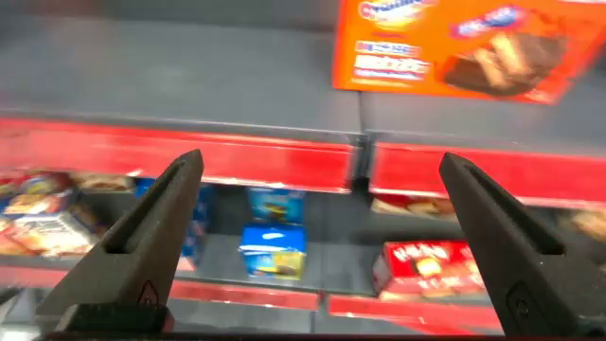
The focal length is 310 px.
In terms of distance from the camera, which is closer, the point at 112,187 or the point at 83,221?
the point at 83,221

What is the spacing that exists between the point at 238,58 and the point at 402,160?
171mm

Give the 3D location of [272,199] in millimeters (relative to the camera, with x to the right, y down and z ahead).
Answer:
(-48, 49, 545)

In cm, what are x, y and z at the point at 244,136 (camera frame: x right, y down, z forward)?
(-4.0, -2.5, 23.1)

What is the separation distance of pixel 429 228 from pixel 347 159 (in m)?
0.457

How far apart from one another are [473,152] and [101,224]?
575 mm

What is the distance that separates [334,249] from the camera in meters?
0.590

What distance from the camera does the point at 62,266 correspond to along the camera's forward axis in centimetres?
55.9

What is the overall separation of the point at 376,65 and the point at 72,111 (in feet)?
0.767

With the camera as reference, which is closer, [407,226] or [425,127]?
[425,127]

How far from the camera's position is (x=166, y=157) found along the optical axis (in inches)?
9.42

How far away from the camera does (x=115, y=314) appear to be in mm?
62

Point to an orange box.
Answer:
(464, 43)

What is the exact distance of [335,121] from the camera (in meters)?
0.237

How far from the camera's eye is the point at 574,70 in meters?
0.227

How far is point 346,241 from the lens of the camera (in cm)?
60.0

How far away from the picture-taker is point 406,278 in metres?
0.462

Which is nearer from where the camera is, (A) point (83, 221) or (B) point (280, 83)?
(B) point (280, 83)

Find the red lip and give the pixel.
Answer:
(265,163)
